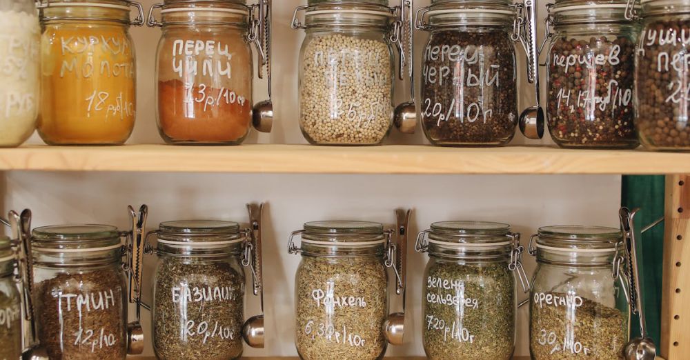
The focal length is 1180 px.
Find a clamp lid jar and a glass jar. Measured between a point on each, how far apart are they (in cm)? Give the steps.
Clamp lid jar: at (201, 287), depth ≈ 135.3 cm
Glass jar: at (341, 289), depth ≈ 136.3 cm
Difference in the image plane ≈ 16.0 cm
Depth difference = 136.3 - 135.3 = 1.0 cm
Straight-line distance = √(difference in the image plane² + depth difference²) = √(16.0² + 1.0²) = 16.0 cm
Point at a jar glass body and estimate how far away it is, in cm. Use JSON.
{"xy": [204, 78], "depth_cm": 132.4}
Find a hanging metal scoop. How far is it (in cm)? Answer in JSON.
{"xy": [136, 278], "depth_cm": 140.3}
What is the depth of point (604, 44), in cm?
131.4
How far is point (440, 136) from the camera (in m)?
1.349
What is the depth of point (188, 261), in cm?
137.0
